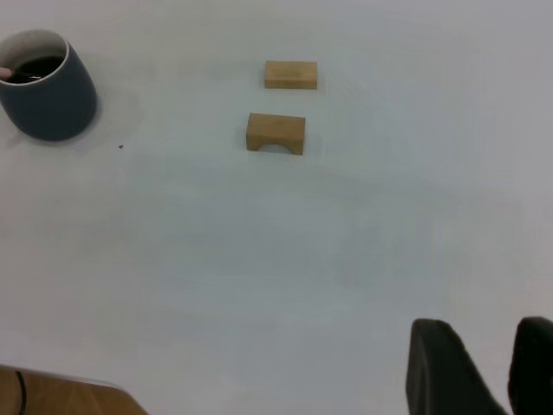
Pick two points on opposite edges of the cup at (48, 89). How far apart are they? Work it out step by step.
Real size ~ 10.7 cm
Edges: (48, 30), (48, 140)
Apparent size = 140 - 30 = 110 px
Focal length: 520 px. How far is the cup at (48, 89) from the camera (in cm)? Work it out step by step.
Distance from the camera = focal length * real size / apparent size = 520 * 10.7 / 110 = 50.6 cm
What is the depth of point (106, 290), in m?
0.473
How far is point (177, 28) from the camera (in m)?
0.630
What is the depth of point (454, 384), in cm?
9.4
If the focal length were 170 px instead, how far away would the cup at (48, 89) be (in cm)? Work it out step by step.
Distance from the camera = focal length * real size / apparent size = 170 * 10.7 / 110 = 16.5 cm
